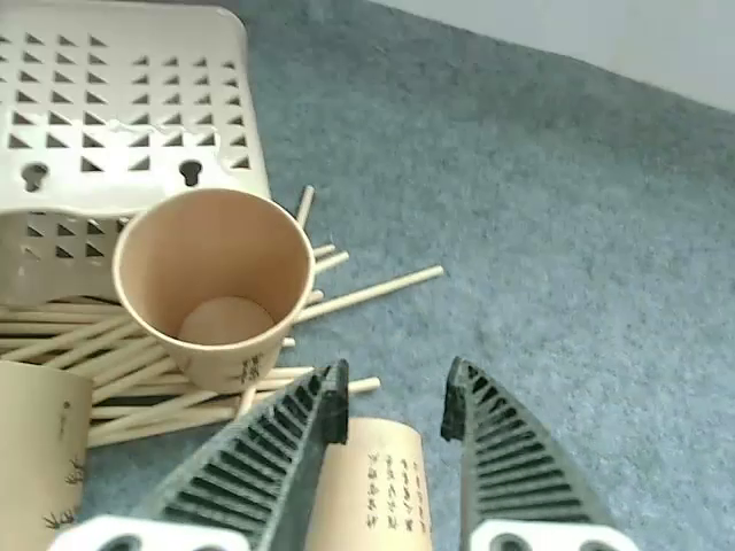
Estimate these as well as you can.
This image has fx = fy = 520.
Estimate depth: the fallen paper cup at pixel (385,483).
22.6 centimeters.
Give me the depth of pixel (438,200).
37.8 centimeters.
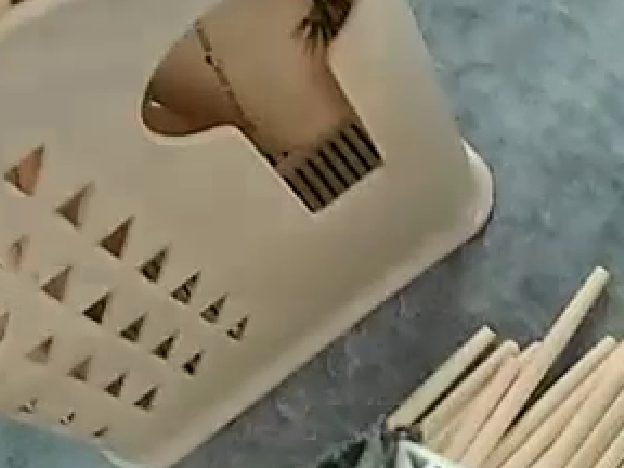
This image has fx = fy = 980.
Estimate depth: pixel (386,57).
21.7 centimeters.
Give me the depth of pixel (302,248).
25.1 centimeters.
